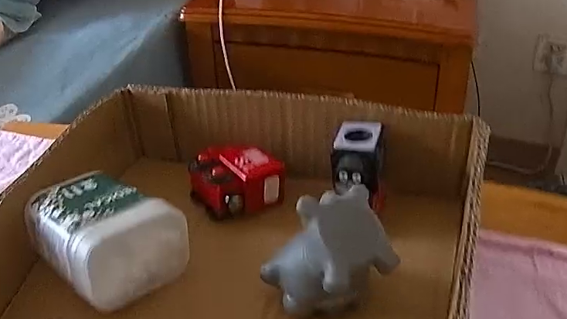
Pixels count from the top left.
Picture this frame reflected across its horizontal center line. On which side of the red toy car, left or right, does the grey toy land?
Right

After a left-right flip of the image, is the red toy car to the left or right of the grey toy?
Right

